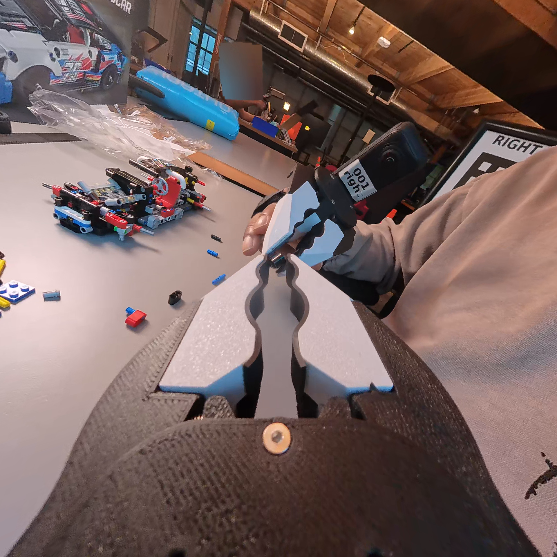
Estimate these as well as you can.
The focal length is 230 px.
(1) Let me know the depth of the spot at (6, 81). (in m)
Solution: 0.364 m
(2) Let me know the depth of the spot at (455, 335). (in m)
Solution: 0.223 m
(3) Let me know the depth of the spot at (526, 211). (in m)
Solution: 0.230 m
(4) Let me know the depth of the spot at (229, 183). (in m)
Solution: 0.644 m
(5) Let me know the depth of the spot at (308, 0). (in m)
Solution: 4.638 m
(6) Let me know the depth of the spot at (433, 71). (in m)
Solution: 4.209 m
